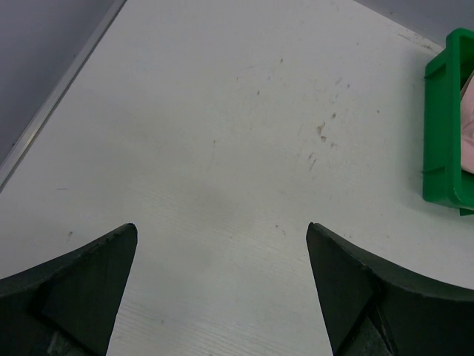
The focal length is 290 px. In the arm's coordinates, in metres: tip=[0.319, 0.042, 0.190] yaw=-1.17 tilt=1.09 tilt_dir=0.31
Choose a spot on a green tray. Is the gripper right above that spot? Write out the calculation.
Green tray: at (448, 185)
Going straight down, the gripper lands at: (205, 240)
Gap right in the image ≈ 0.278 m
Gap up in the image ≈ 0.061 m
Image right, in the arm's axes = (cos(yaw), sin(yaw)) = (cos(-1.17), sin(-1.17)) = (0.390, -0.921)
Image up, in the arm's axes = (-sin(yaw), cos(yaw)) = (0.921, 0.390)
Move = gap right * image right + gap up * image up = 0.278 * (0.390, -0.921) + 0.061 * (0.921, 0.390) = (0.165, -0.232) m
Target = tip + move = (0.319, 0.042) + (0.165, -0.232) = (0.484, -0.190) m
Length of the move = sqrt(0.165^2 + (-0.232)^2) = 0.285 m
Lined up (within 0.02 m)? 0.285 >= 0.02, so no
